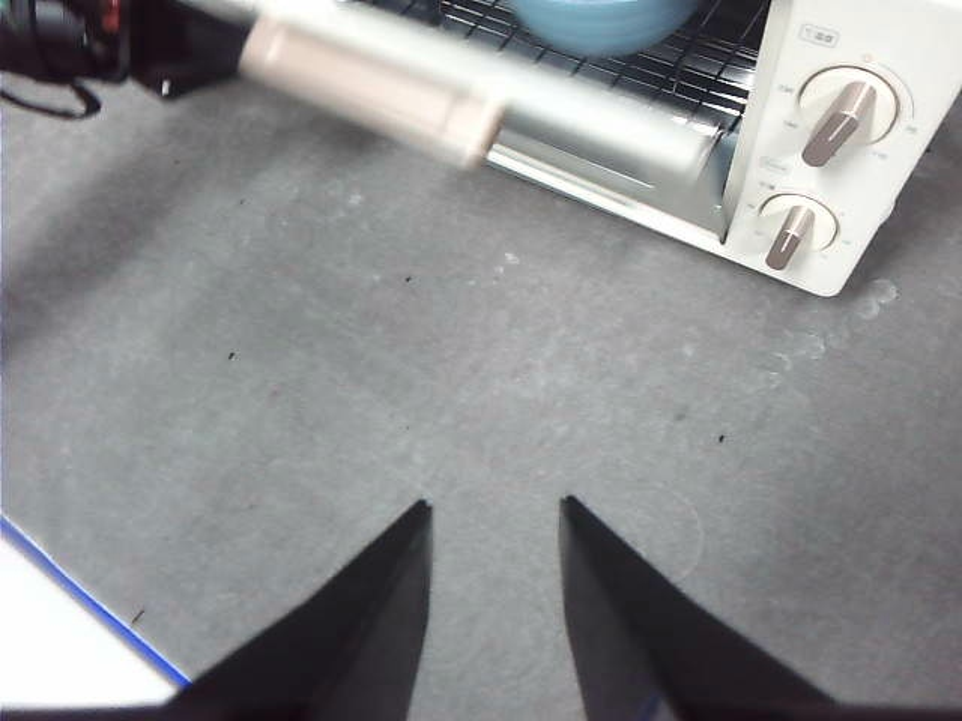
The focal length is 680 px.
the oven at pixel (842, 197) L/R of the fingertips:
right
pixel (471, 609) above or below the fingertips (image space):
below
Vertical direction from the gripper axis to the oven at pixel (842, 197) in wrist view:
up
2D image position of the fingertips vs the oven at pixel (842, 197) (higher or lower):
lower
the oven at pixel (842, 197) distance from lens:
0.30 m
